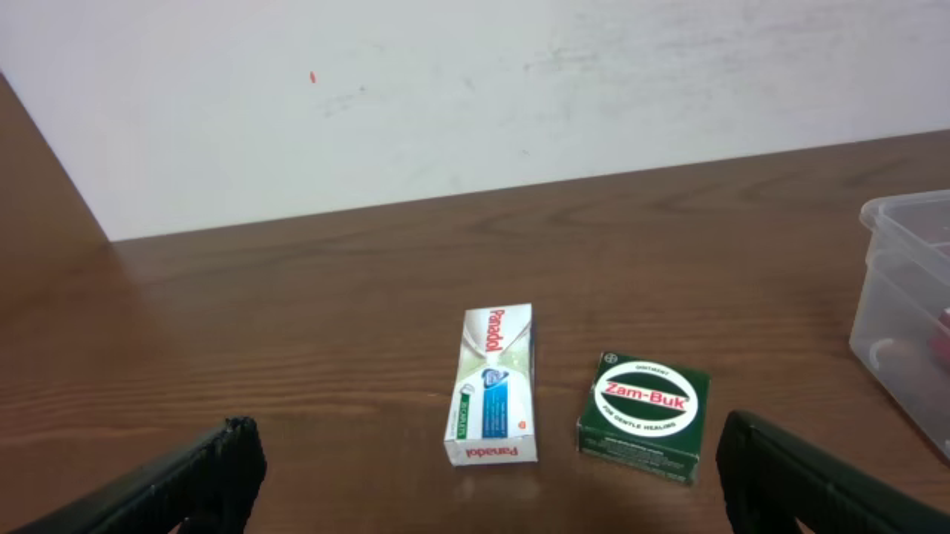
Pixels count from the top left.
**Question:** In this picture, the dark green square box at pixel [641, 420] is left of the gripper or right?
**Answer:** It's right for the dark green square box at pixel [641, 420].

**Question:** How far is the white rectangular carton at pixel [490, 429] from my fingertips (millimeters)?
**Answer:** It's 182 mm.

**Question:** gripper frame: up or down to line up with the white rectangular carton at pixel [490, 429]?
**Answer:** In the end effector's frame, pointing straight at the white rectangular carton at pixel [490, 429] requires the gripper to move down.

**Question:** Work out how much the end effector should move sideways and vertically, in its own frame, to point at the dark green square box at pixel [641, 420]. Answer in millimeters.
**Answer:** The sideways and vertical offset from the gripper's axis to the dark green square box at pixel [641, 420] is 89 mm right and 116 mm down.

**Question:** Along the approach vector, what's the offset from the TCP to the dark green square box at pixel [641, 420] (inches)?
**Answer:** 5.0 in.

